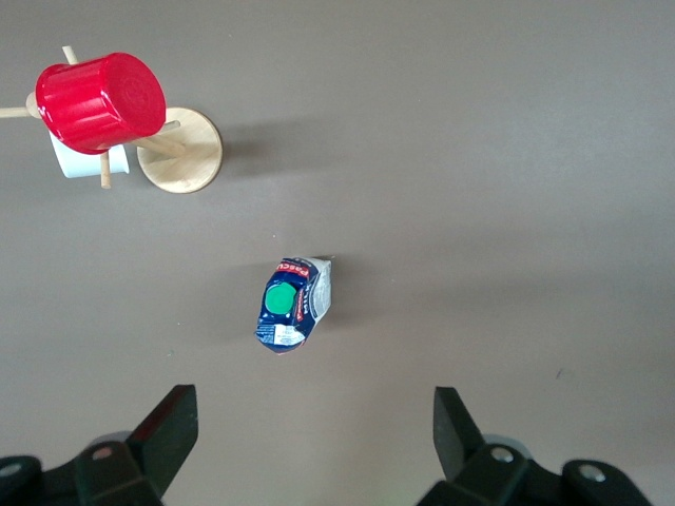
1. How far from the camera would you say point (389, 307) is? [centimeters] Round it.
About 64 cm.
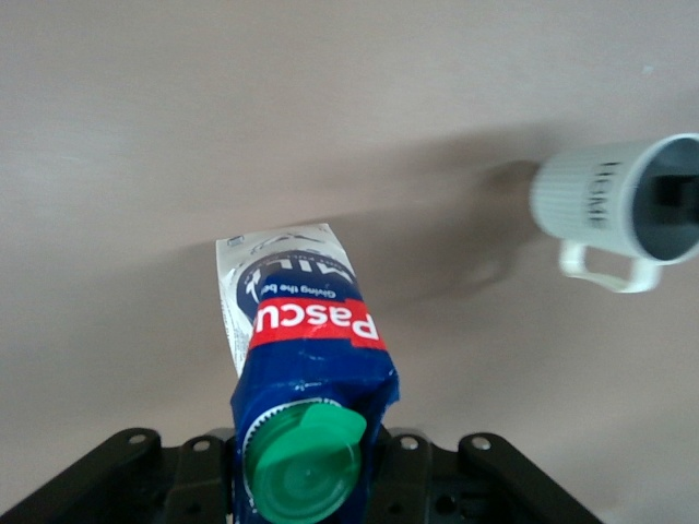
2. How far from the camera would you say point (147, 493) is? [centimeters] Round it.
About 10 cm.
